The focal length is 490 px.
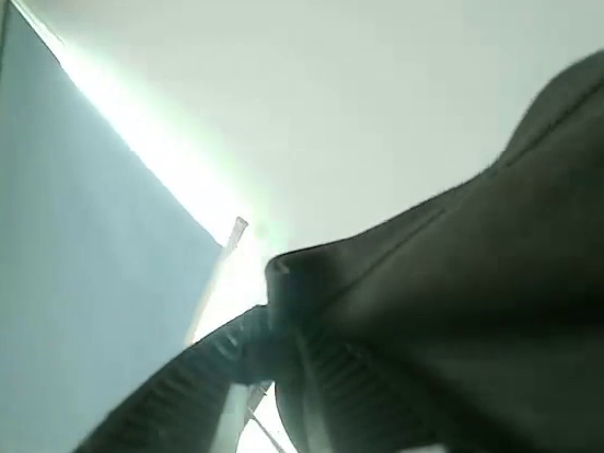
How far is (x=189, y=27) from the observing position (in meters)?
0.743

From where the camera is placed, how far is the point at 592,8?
0.428 meters

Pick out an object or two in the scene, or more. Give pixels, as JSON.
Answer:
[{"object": "shirt", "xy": [480, 288]}, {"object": "window blind", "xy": [77, 243]}]

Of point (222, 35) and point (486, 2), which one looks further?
point (222, 35)

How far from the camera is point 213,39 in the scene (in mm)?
715

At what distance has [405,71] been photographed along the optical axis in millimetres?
545

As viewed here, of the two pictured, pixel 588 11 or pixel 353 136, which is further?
pixel 353 136

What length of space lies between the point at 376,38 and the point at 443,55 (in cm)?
8.5

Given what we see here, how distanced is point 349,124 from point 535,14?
22.3cm

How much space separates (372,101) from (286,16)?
6.76 inches

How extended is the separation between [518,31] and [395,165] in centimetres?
18.0

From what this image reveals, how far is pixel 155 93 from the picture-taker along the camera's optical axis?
2.649 feet

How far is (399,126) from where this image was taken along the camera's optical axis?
556 mm

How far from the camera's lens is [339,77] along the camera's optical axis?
1.955 ft

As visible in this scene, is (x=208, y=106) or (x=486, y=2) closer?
(x=486, y=2)

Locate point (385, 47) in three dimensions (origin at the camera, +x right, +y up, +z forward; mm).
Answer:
(95, 202, 557)

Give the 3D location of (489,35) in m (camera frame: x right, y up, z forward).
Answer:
(0.185, 0.188, 0.486)

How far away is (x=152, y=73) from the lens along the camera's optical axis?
31.76 inches
